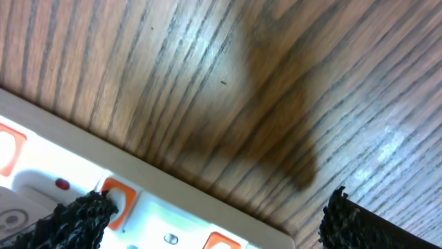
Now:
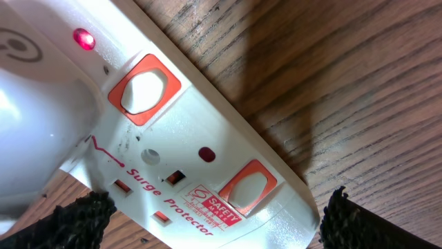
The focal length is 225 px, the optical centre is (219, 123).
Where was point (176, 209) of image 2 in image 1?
out of view
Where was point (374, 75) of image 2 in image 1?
[294, 131]
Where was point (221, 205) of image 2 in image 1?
out of view
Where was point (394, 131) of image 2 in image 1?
[341, 169]
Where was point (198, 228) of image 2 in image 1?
out of view
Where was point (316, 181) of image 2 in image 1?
[295, 228]
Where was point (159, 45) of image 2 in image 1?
[113, 168]
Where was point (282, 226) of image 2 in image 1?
out of view
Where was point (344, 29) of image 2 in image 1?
[249, 106]
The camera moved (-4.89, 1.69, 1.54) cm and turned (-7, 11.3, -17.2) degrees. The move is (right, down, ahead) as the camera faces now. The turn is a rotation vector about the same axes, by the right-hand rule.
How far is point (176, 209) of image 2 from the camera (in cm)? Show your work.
In image 1: out of view, so can't triangulate
Depth ≈ 9.5 cm
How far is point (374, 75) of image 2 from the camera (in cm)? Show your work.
In image 1: (294, 131)
Lens distortion: small
Corrected for the turn = (294, 131) rotated by (7, -11.3, 17.2) degrees = (246, 118)
Parallax in x = 246 - 374 = -128 px
Pixels from centre = 246 - 219 = 27 px
Depth = (focal length · move right - pixels from centre · move ahead) / parallax = (225 · (-4.89) - 27 · 1.54) / (-128) = (-1100.25 - 41.58) / (-128) = -1141.83 / (-128) = 8.9 cm
